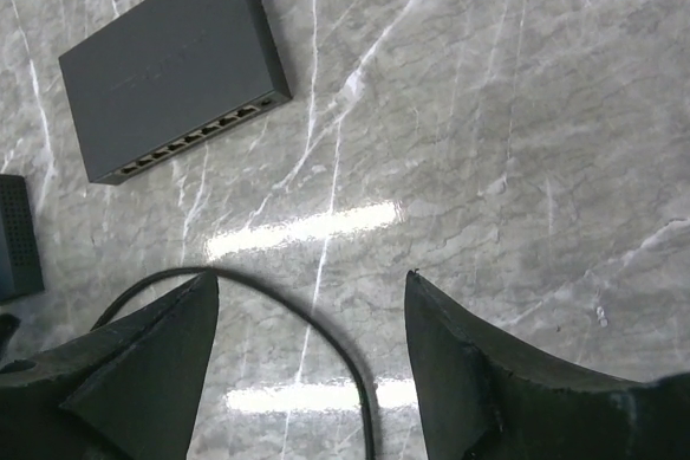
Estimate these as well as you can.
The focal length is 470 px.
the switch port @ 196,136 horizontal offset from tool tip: left 8.3 centimetres
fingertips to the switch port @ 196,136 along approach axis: 16.6 centimetres
